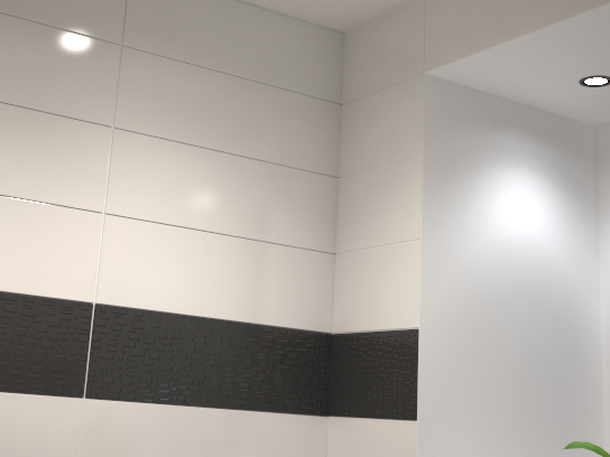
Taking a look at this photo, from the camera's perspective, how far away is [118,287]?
3060 mm

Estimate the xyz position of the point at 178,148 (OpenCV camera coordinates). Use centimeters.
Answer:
(-42, -26, 324)

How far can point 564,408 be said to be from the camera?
346 centimetres

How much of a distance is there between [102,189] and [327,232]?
0.87 metres

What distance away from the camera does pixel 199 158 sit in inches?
129

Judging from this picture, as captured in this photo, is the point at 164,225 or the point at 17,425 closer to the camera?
the point at 17,425

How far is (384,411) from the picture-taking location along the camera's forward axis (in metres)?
3.22

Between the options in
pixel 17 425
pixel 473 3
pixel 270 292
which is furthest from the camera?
pixel 270 292

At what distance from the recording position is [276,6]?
3500mm

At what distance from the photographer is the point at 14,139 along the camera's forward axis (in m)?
2.92

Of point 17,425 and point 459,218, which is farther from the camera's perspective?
point 459,218

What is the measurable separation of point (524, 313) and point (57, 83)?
1.71 metres

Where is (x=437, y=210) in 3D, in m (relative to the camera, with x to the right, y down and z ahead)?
(0.43, -0.06, 3.25)

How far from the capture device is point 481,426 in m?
3.24

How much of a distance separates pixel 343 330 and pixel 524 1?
1.25 meters

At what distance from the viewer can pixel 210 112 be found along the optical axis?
333cm

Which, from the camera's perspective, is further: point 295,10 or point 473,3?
point 295,10

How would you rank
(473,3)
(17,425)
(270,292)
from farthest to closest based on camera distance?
(270,292), (473,3), (17,425)

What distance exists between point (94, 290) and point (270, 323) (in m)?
0.64

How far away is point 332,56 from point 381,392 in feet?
4.09

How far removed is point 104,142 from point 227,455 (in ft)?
3.50

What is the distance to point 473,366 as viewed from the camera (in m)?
3.25

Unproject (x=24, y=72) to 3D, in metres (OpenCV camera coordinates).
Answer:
(-0.86, -0.48, 2.97)
